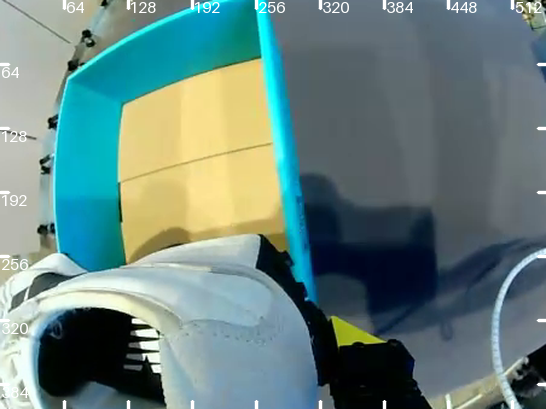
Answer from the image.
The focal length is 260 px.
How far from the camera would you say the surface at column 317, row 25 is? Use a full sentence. The surface at column 317, row 25 has a depth from the camera of 33.8 centimetres.
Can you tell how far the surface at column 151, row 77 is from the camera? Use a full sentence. Along the camera's viewing axis, the surface at column 151, row 77 is 33.4 centimetres out.
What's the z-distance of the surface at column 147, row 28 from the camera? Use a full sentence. The scene depth at the surface at column 147, row 28 is 22.9 centimetres.
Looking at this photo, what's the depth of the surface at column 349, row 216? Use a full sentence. Judging by eye, the surface at column 349, row 216 is 31.8 centimetres from the camera.
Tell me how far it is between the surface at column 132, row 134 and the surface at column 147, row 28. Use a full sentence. A straight line from the surface at column 132, row 134 to the surface at column 147, row 28 would be 18.8 centimetres long.
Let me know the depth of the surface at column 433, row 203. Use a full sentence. Along the camera's viewing axis, the surface at column 433, row 203 is 29.9 centimetres out.
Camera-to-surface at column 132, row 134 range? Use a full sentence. The depth of the surface at column 132, row 134 is 37.1 centimetres.
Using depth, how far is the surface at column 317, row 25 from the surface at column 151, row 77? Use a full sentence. Between the surface at column 317, row 25 and the surface at column 151, row 77, the distance is 27.3 centimetres.
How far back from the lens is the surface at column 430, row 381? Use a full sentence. In camera coordinates, the surface at column 430, row 381 has a depth of 28.1 centimetres.
